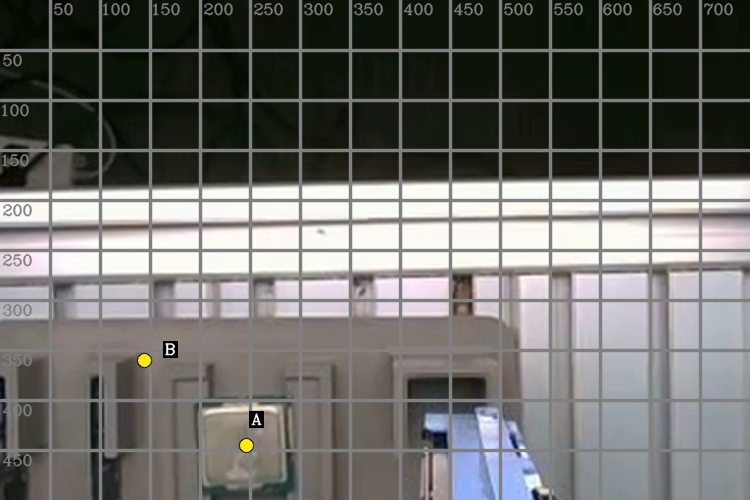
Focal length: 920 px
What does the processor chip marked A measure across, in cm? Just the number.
3.5

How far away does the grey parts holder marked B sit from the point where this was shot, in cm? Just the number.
35.6

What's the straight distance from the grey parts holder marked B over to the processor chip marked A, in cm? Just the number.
5.3

